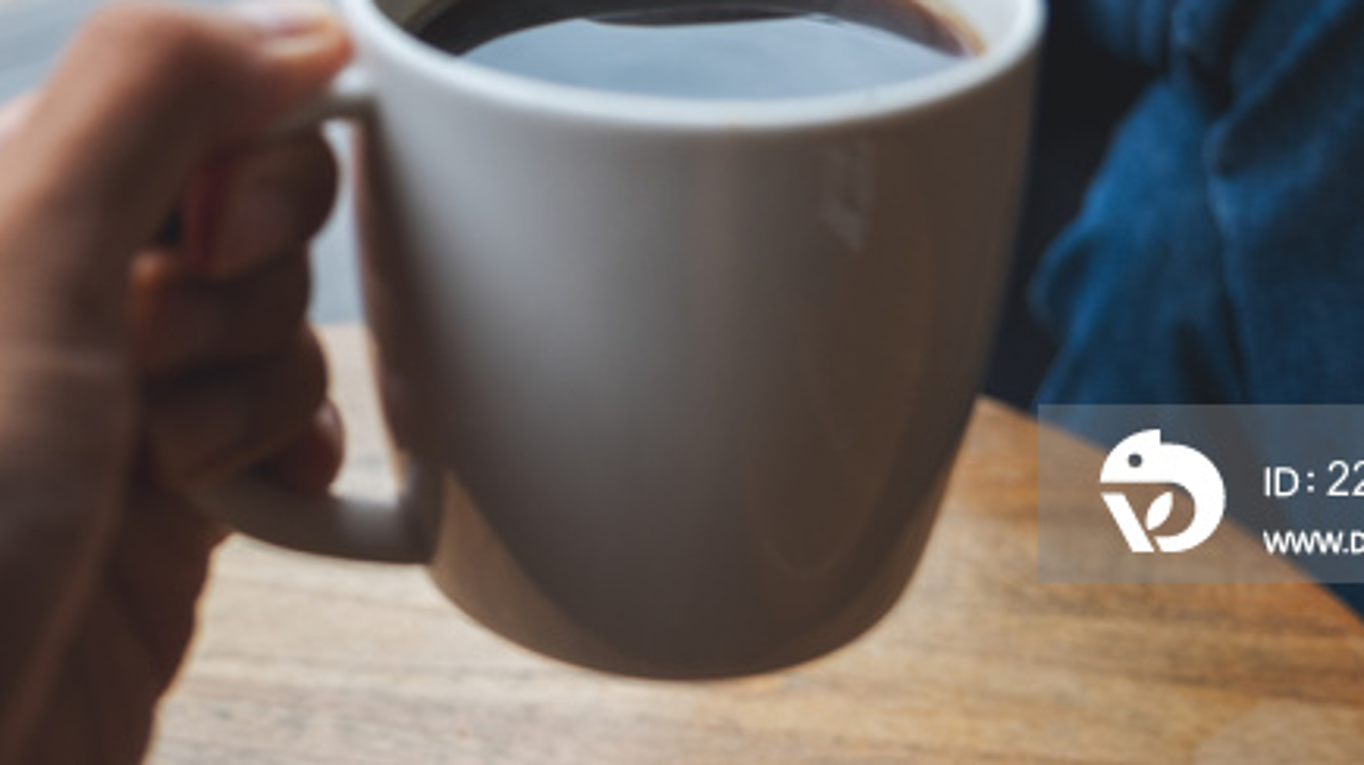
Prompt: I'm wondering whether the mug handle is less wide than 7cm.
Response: yes

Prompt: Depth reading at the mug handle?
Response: Close to 41.7cm.

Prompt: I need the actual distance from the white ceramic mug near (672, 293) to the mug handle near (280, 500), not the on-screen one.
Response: Approximately 7.5cm.

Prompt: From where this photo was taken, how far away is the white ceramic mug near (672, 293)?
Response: Roughly 37.2cm.

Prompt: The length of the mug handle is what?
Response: Roughly 6.6cm at its longest.

